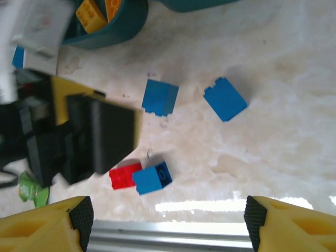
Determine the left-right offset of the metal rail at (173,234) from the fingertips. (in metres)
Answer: right 0.008 m
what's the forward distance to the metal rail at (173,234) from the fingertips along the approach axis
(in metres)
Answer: 0.134 m
